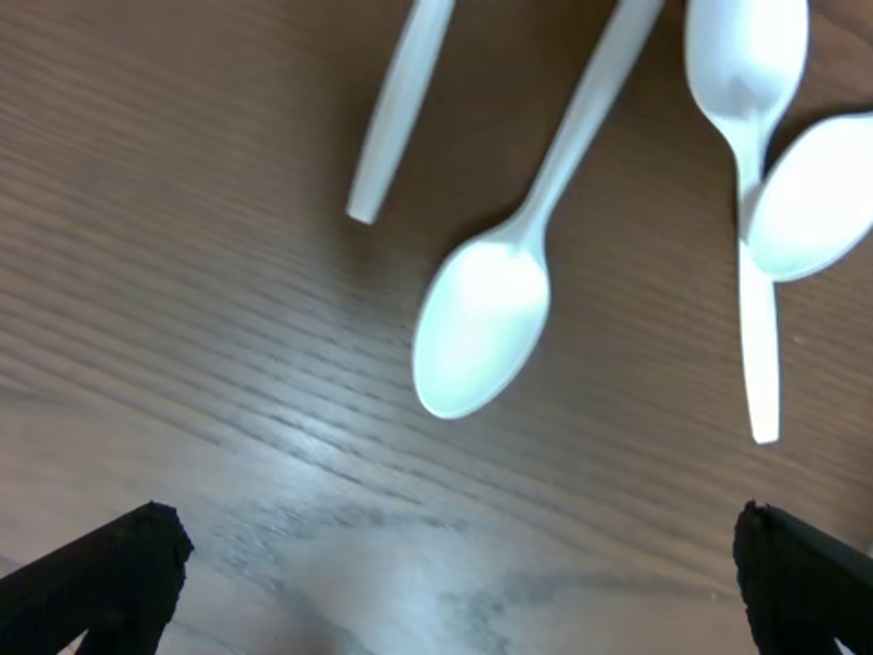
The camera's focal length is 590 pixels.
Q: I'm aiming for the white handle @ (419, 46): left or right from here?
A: Left
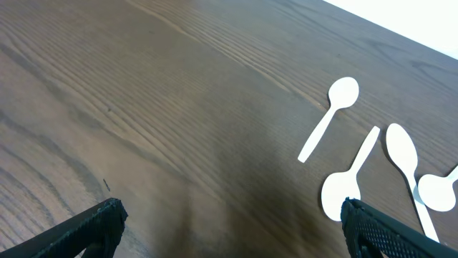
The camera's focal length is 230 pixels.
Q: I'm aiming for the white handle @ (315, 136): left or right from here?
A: Right
